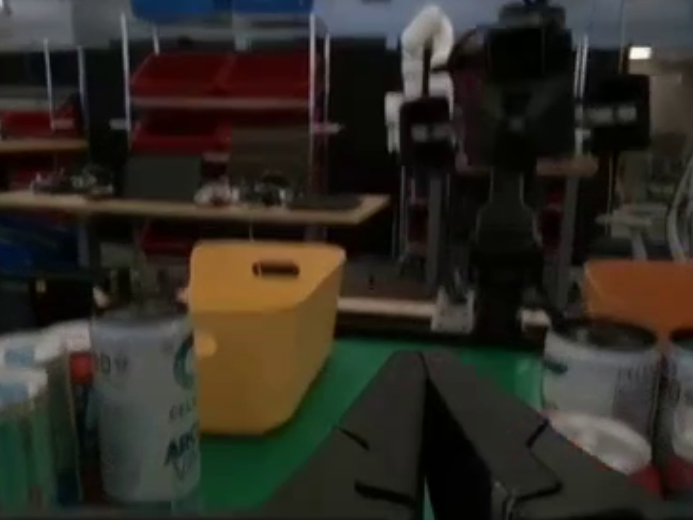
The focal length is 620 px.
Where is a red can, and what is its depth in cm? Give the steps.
Pixel: (606, 437)
Endpoints: (566, 412), (658, 473)
Span in pixels = sqrt((658 - 566)^2 + (473 - 412)^2) = 110 px
True span: about 5.1 cm
Distance = focal length * true span / span in pixels = 620 * 5.1 / 110 = 28.7 cm
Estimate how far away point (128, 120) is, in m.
3.742
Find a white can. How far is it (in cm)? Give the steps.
Pixel: (139, 334)
Endpoints: (98, 410), (195, 403)
Span in pixels = sqrt((195 - 98)^2 + (410 - 403)^2) = 97 px
True span: about 5.2 cm
Distance = focal length * true span / span in pixels = 620 * 5.2 / 97 = 33.2 cm
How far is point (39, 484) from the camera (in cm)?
30.0
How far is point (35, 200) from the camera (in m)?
2.812
